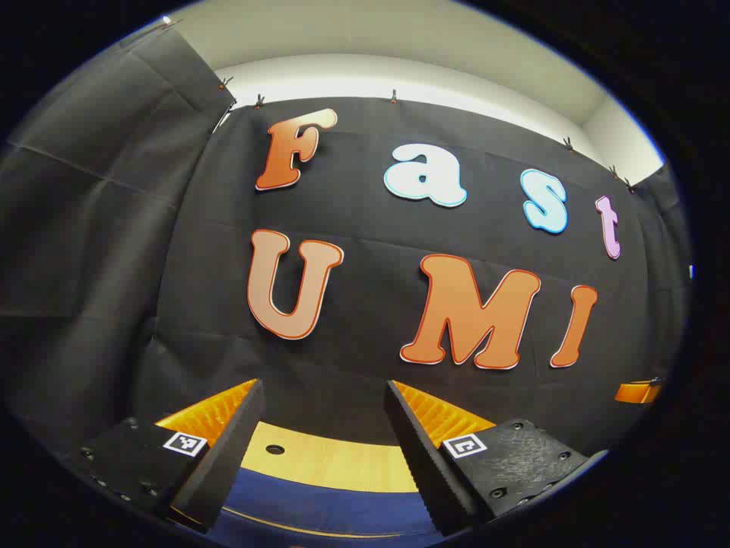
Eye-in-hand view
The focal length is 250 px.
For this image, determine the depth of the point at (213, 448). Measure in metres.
Approximately 0.053 m
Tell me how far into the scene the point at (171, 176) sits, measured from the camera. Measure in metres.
Approximately 0.521 m
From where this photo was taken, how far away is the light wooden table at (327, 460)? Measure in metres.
Approximately 0.459 m
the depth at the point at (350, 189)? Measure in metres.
Approximately 0.559 m
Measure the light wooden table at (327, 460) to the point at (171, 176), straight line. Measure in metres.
Approximately 1.054 m
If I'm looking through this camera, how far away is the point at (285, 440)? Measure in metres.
Approximately 0.521 m
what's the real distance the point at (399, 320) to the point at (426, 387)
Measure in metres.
Approximately 0.205 m
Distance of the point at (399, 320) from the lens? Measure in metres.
Approximately 0.520 m
